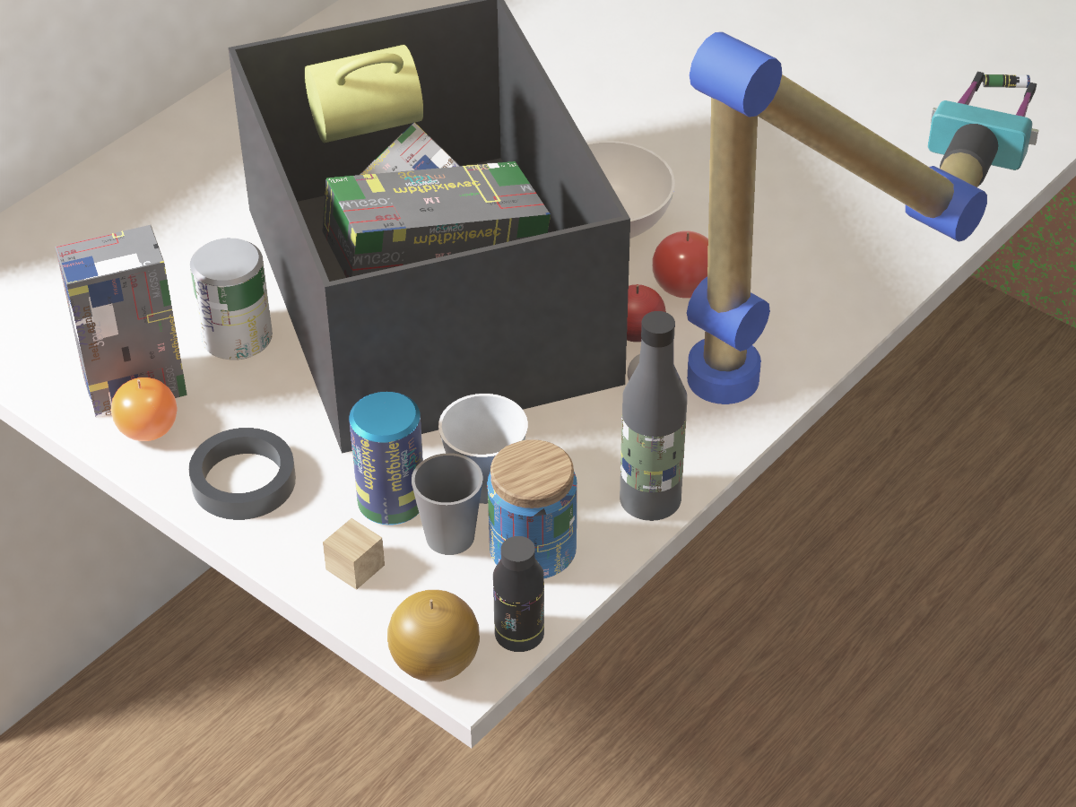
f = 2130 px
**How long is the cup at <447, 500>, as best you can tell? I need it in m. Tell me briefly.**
The actual length of the cup at <447, 500> is close to 0.09 meters.

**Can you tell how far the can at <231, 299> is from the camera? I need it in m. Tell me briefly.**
The can at <231, 299> sits 2.15 meters from the camera.

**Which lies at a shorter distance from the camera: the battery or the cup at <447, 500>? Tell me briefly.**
Depth-wise, of the battery and the cup at <447, 500>, the nearer is the cup.

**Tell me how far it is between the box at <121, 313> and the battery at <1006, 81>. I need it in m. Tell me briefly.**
The distance from the box at <121, 313> to the battery at <1006, 81> is 1.00 meters.

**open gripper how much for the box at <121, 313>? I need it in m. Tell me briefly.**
For the box at <121, 313>, the width is 0.10 meters.

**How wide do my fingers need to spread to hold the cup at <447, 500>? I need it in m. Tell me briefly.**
The estimated width of the cup at <447, 500> is 0.06 meters.

